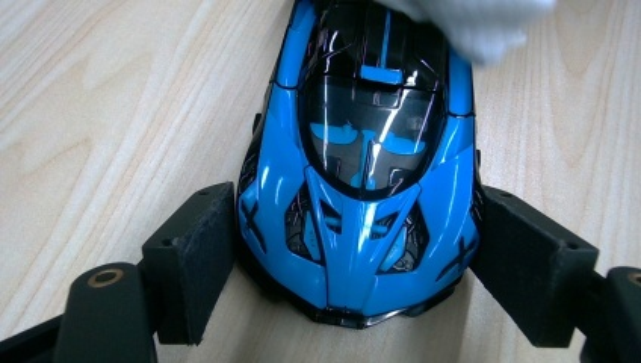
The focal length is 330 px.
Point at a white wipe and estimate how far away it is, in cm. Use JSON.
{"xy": [481, 24], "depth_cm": 8.9}
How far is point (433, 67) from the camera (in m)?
0.085
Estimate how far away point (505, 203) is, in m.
0.079
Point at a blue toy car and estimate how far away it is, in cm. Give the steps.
Pixel: (359, 204)
Opposite edges: (244, 164), (475, 164)
Size in the image = 475 - 244 = 231 px
Actual size ≈ 5.9 cm
Depth = focal length · actual size / size in the image = 330 · 5.9 / 231 = 8.4 cm
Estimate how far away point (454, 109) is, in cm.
8.5
